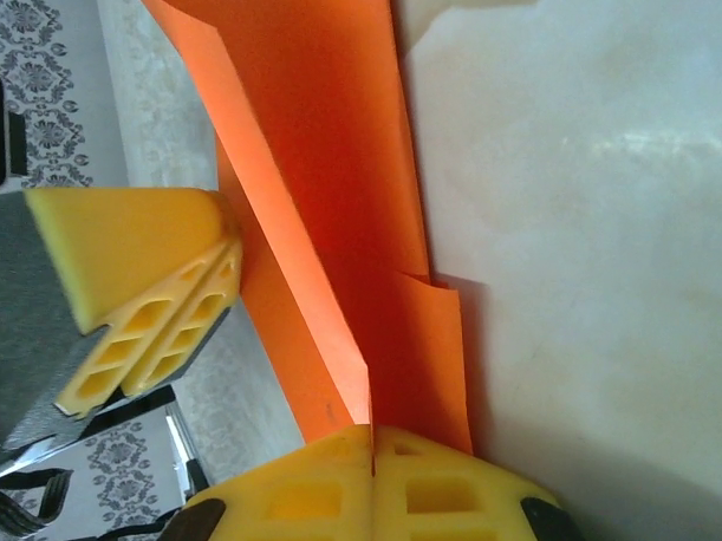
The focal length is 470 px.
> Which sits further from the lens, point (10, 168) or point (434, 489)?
Point (10, 168) is deeper.
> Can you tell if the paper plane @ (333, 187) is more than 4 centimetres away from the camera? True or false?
true
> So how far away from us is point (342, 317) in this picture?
Roughly 8.4 centimetres.
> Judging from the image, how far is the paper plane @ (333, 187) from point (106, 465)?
About 69.1 centimetres, straight-line.
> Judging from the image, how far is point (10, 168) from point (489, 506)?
It's about 18.3 centimetres.
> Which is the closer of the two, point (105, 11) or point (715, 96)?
The closer one is point (715, 96).
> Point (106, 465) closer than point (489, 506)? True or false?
false
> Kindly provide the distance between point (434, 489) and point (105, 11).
Best guess: 49.4 centimetres.
